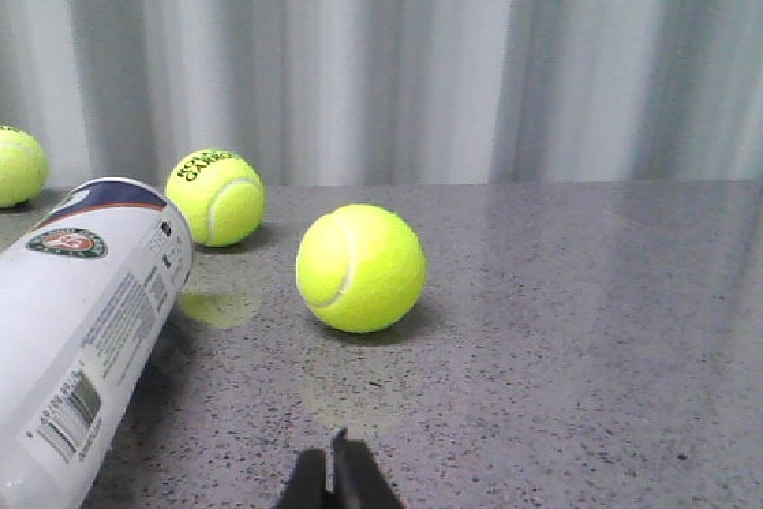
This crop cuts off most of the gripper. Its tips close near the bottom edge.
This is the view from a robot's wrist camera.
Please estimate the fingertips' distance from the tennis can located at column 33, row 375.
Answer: 11.9 centimetres.
